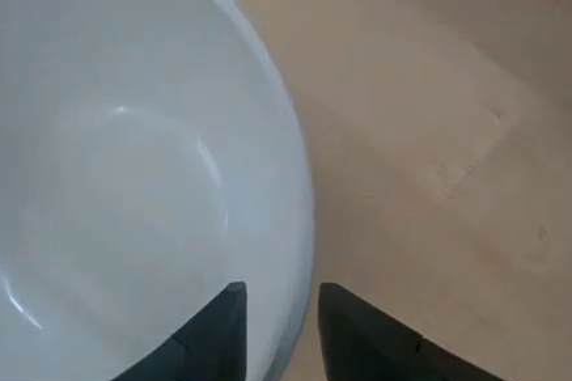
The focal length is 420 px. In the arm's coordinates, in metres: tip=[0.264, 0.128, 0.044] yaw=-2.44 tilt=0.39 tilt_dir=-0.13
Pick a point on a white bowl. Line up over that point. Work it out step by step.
White bowl: pixel (70, 176)
Where the gripper would land: (288, 304)
Gap right in the image ≈ -0.087 m
Gap up in the image ≈ 0.036 m
Image right, in the arm's axes = (cos(yaw), sin(yaw)) = (cos(-2.44), sin(-2.44)) = (-0.764, -0.645)
Image up, in the arm's axes = (-sin(yaw), cos(yaw)) = (0.645, -0.764)
Move = gap right · image right + gap up · image up = -0.087 · (-0.764, -0.645) + 0.036 · (0.645, -0.764) = (0.090, 0.029) m
New position = tip + move = (0.264, 0.128) + (0.090, 0.029) = (0.354, 0.157) m
Length of the move = √(0.090² + 0.029²) = 0.095 m
Lined up to begin with (within 0.02 m)? 0.095 ≥ 0.02, so no
